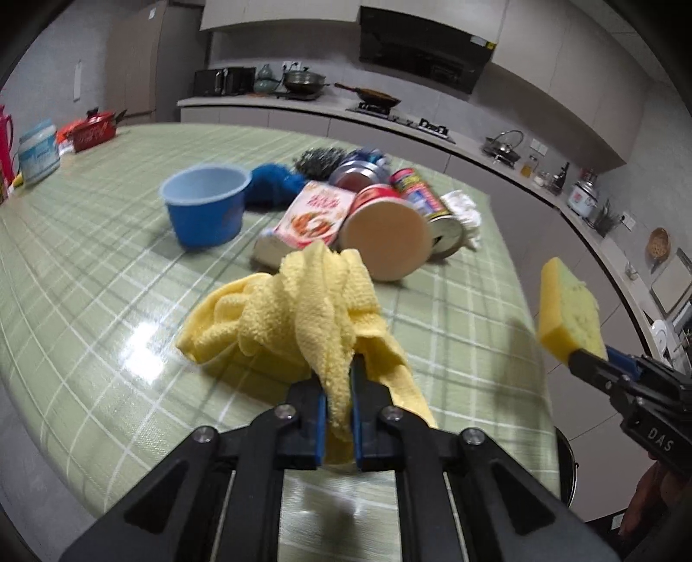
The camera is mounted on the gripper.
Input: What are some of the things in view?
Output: Cloth, sponge, tub, cans, box, pans, kettle
Input: What's the distance to the snack box at (314, 212) from the camera position? Reply in plain English.
Output: About 8.6in from the camera.
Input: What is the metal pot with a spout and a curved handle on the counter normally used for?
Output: Boiling water
Input: If I'm looking through this camera, how far away is the yellow cloth at (303, 311)? Reply in plain English.
Output: Looks like 3.7in.
Input: distance from camera to the point at (519, 343)? Reply in plain English.
Output: 7.8in from the camera.
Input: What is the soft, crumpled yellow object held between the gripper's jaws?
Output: It is a yellow cloth.
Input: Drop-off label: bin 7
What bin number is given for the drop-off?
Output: Bin 7
